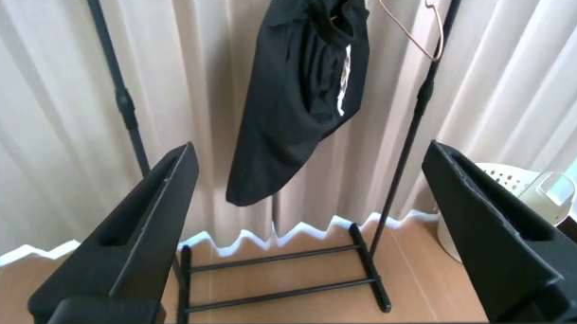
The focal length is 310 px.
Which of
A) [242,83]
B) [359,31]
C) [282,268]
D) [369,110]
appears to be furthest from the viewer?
[282,268]

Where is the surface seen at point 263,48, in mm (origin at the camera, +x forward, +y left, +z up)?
(525, 41, 191)

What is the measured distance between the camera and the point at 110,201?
1168mm

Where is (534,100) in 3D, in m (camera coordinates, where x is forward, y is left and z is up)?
(1.149, -0.924, 0.229)

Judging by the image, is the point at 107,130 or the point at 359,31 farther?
the point at 107,130

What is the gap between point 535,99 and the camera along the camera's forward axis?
1.146 metres

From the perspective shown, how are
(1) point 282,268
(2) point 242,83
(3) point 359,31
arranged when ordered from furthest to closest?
(1) point 282,268 > (2) point 242,83 > (3) point 359,31

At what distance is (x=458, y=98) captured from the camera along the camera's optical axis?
106.6 cm

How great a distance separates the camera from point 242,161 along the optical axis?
25.72 inches

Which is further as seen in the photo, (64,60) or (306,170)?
(306,170)

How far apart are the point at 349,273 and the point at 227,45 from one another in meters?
1.000

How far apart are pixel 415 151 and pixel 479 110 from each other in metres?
0.267

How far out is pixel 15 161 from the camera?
1.004 metres

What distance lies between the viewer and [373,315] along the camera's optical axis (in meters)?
1.170

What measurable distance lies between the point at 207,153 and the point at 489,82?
3.288ft

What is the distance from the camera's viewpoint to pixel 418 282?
1276mm

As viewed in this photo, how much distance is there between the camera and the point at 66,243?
1.319 meters

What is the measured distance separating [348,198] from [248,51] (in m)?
0.796

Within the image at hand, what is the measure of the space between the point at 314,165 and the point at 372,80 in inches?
14.86

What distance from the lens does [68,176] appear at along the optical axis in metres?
1.076

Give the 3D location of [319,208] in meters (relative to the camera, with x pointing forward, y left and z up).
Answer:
(1.343, -0.136, -0.202)

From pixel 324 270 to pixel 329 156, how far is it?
51.0 centimetres
